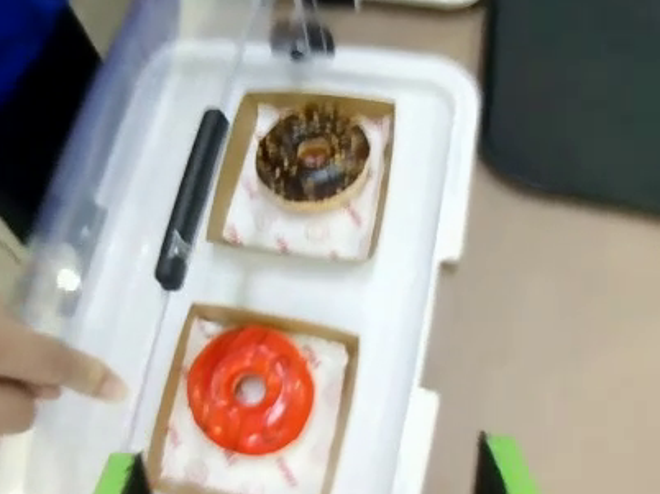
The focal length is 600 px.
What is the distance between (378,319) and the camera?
442 millimetres

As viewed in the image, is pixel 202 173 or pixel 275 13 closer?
pixel 202 173

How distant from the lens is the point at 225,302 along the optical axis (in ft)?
1.512

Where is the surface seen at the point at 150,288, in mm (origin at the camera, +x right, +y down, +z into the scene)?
(-147, 33, 473)

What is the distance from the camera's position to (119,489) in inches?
4.43

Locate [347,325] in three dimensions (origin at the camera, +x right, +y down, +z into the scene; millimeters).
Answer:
(13, 59, 444)

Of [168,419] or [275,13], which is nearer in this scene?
[168,419]

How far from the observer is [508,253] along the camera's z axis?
0.456m

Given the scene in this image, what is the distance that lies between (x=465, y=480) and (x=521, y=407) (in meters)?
0.067

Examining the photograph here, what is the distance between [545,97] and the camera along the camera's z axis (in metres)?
0.502

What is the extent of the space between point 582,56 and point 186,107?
37.7 cm

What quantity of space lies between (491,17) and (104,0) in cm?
159.2

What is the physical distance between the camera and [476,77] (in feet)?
1.689

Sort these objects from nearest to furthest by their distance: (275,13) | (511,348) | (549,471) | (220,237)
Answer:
(549,471) → (511,348) → (220,237) → (275,13)

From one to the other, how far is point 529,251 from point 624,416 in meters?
0.148

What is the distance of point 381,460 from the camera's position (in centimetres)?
40.4

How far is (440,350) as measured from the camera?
0.435 m

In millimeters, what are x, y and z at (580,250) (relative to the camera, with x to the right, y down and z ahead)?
(202, 1, 451)

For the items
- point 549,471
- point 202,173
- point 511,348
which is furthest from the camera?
point 511,348

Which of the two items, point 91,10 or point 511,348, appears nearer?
point 511,348

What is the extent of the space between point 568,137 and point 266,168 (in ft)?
0.857

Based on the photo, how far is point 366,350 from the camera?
43.5 centimetres

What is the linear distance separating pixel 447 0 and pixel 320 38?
0.465 ft
